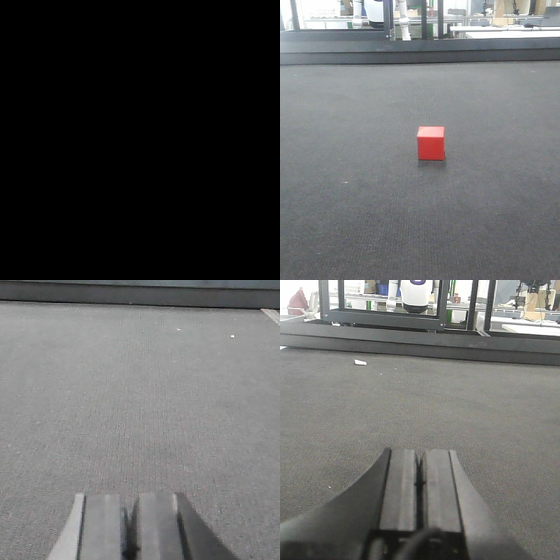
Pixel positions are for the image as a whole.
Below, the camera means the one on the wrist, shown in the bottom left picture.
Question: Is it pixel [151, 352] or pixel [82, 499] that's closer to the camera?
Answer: Pixel [82, 499].

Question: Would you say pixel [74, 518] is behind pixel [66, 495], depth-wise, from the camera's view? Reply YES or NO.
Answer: NO.

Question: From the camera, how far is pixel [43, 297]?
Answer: 0.907 m.

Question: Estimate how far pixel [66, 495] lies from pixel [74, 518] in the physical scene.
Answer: 0.238 m.

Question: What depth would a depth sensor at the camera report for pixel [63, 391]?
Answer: 0.508 m.

